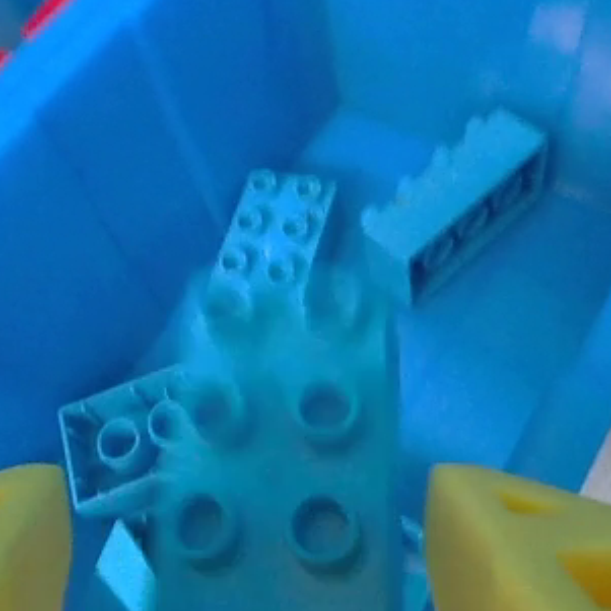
**If the image were rotated 90 degrees counterclockwise, would the light blue lego at (445, 212) be above or below the blue brick at (275, 524)?**
above

**If you edit the photo so the light blue lego at (445, 212) and the blue brick at (275, 524) trade places, would the light blue lego at (445, 212) then be on the right or left of the blue brick at (275, 524)?**
left

**If both were identical tools, which would look larger to this wrist camera, the blue brick at (275, 524) or the light blue lego at (445, 212)?**
the blue brick

